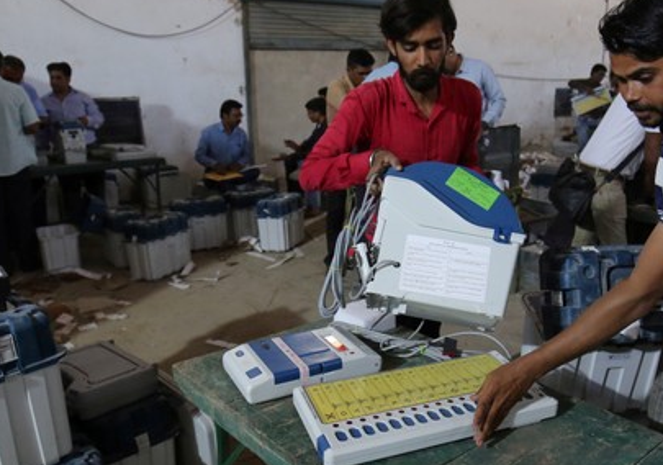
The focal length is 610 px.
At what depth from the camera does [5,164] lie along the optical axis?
188 inches

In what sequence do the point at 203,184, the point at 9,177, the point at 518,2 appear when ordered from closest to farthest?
the point at 9,177, the point at 203,184, the point at 518,2

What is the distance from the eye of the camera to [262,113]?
7.20 meters

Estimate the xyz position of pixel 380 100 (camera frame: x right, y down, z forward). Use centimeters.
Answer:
(16, -41, 186)

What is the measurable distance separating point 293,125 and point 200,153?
1.44 metres

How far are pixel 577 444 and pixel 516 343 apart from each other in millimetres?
2511

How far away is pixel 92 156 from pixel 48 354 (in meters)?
4.11

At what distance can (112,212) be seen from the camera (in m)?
5.19

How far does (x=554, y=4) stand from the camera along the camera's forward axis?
983 cm

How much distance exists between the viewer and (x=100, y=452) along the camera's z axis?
2.15 m

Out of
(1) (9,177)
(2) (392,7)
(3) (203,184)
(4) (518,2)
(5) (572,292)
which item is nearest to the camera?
(2) (392,7)

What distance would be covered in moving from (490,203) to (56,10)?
5786 mm

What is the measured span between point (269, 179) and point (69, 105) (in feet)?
6.46

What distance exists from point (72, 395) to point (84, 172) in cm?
363

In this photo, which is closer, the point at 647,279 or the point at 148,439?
the point at 647,279

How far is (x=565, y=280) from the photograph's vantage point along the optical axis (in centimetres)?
218

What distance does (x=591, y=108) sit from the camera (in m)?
4.20

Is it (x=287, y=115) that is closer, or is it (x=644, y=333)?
(x=644, y=333)

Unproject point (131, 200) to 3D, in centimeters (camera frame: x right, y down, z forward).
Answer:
(-209, -35, 680)

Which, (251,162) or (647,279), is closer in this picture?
(647,279)

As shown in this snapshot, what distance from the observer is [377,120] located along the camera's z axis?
6.14 feet

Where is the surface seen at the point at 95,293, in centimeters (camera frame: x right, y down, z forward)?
(-171, 45, 473)

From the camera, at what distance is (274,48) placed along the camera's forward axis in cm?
708
